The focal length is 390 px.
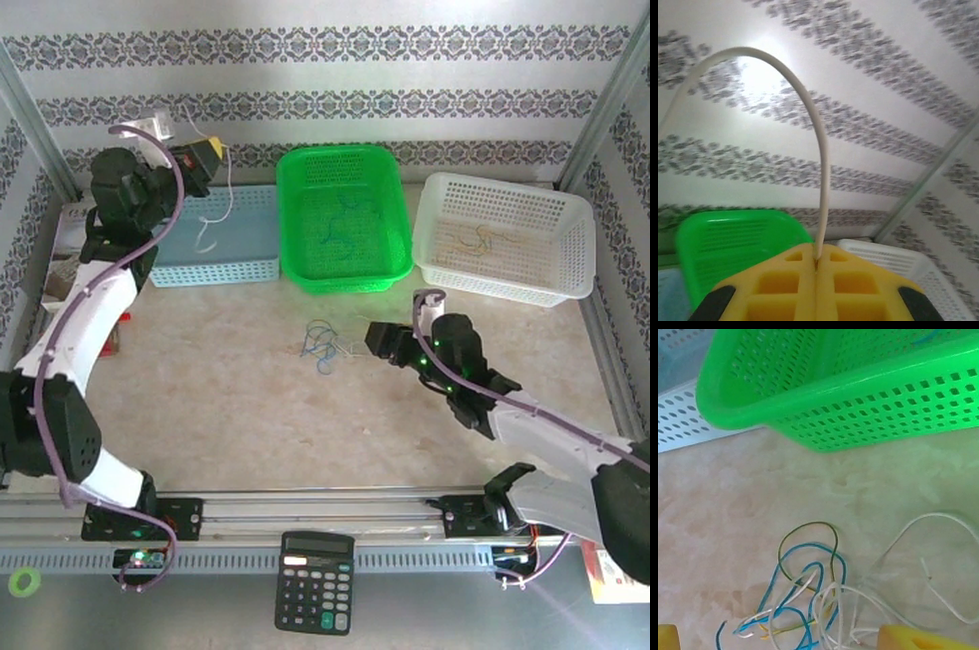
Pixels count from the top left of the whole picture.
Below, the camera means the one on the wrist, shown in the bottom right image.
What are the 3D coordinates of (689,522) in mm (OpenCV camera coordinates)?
(-126, 32, 369)

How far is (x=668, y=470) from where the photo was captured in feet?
1.45

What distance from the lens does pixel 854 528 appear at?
26.5 centimetres

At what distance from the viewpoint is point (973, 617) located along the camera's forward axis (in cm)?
20.1

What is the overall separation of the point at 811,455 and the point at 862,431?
0.07 metres

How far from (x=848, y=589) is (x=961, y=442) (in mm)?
116

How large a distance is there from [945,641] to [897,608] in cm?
14.6

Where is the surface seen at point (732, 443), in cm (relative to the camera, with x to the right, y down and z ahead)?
(-8.7, -4.7, 39.4)

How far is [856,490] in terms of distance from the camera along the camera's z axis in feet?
0.92

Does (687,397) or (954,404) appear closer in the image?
(954,404)

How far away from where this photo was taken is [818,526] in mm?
282

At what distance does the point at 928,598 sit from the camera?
0.22 m

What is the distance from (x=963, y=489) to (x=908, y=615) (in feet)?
0.26

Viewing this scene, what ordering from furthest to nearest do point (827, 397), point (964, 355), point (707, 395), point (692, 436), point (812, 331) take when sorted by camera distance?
point (692, 436) → point (812, 331) → point (707, 395) → point (827, 397) → point (964, 355)

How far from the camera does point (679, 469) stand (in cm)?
42.8

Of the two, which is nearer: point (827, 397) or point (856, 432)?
point (827, 397)

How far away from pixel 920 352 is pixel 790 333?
0.20m

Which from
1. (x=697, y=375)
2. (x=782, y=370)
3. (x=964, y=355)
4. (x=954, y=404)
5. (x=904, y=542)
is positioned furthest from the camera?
(x=697, y=375)

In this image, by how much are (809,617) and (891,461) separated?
0.388ft

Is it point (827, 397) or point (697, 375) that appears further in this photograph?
point (697, 375)

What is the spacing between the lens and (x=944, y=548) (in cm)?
22.6

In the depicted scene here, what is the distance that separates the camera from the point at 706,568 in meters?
0.32

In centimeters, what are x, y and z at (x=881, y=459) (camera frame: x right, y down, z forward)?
(4.4, -2.1, 28.2)
